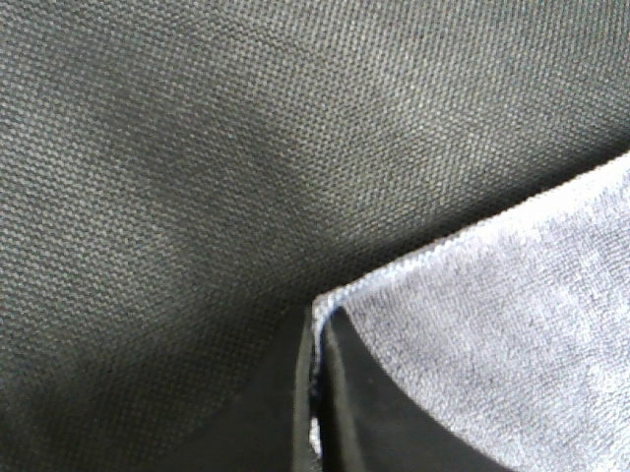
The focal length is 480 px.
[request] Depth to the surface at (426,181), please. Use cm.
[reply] ~13.7 centimeters.
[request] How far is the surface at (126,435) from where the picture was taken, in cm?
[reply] ~12.0 centimeters.
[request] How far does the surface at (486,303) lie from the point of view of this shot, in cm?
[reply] ~13.4 centimeters.
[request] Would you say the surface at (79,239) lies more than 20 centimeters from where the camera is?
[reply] No.
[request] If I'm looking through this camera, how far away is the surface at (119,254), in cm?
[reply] ~12.5 centimeters.
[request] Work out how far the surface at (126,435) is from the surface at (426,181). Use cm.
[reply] ~10.2 centimeters.
